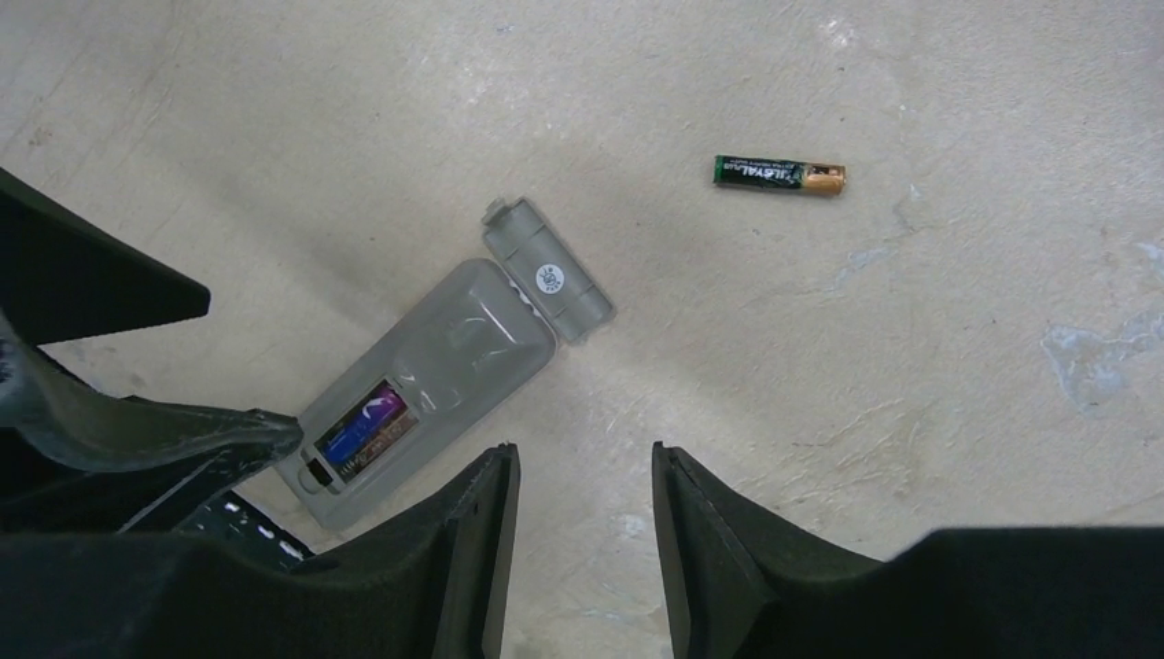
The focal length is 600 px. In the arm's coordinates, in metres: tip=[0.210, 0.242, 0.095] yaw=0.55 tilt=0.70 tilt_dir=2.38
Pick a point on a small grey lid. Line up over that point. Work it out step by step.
Small grey lid: at (544, 268)
Spot straight below the gripper: (633, 375)
Offset right in the picture ≈ -0.034 m
Offset up in the picture ≈ 0.041 m
Picture right, in the arm's axes = (cos(yaw), sin(yaw)) = (cos(0.55), sin(0.55)) = (0.853, 0.523)
Picture up, in the arm's axes = (-sin(yaw), cos(yaw)) = (-0.523, 0.853)
Move = offset right * picture right + offset up * picture up = -0.034 * (0.853, 0.523) + 0.041 * (-0.523, 0.853) = (-0.050, 0.017) m
Goal = tip + move = (0.210, 0.242) + (-0.050, 0.017) = (0.160, 0.259) m
Distance to move = sqrt((-0.050)^2 + 0.017^2) = 0.053 m
Lined up before moving (within 0.02 m)? 0.053 >= 0.02, so no
